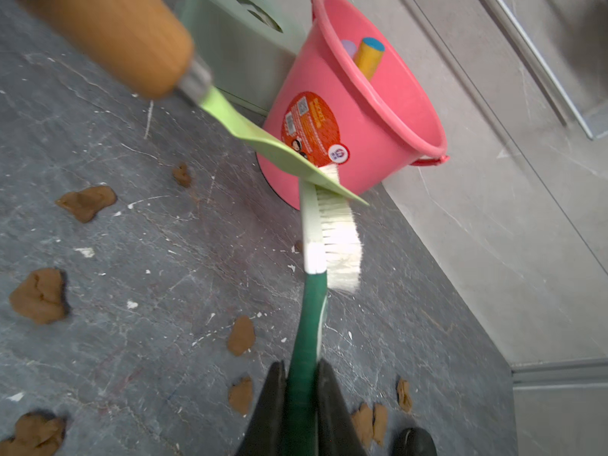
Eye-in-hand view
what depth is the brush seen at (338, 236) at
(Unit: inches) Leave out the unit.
4.8

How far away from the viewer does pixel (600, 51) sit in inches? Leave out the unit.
14.8

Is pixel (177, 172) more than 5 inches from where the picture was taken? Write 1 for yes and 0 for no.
1

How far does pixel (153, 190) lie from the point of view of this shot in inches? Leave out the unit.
9.9

